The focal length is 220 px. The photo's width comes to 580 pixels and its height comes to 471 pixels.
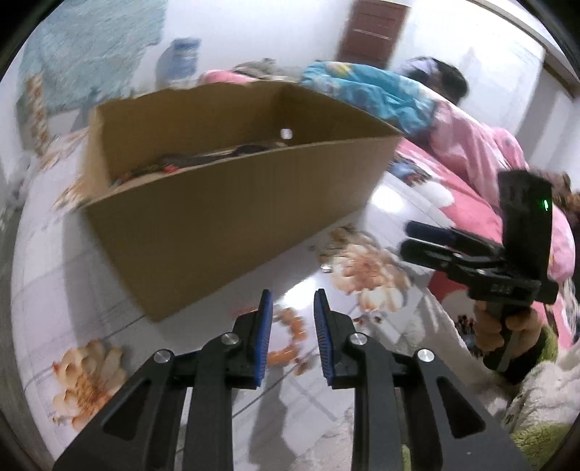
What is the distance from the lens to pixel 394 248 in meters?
0.25

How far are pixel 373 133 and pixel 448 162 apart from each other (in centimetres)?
47.5

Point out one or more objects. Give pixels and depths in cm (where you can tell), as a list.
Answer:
- cardboard box (232, 203): 11.1 cm
- dark watch (250, 149)

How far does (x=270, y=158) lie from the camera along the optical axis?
4.09 inches

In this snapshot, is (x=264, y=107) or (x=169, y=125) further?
(x=264, y=107)

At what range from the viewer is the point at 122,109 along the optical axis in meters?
0.16

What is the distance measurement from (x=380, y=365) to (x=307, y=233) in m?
0.16

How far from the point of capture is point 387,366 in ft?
0.20

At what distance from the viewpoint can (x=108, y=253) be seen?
2.92 inches

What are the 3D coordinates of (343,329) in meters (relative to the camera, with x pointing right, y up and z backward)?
(0.022, -0.035, -0.085)

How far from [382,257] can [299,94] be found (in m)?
0.27

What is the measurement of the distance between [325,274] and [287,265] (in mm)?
37

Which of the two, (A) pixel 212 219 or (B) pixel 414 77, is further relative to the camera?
(B) pixel 414 77

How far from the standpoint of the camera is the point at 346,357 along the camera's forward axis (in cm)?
7.1

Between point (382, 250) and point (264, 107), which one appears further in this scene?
point (264, 107)

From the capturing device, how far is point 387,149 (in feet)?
0.67

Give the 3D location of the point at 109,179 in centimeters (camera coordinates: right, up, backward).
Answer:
(-23.3, 8.3, -20.7)

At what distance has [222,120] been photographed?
0.28m
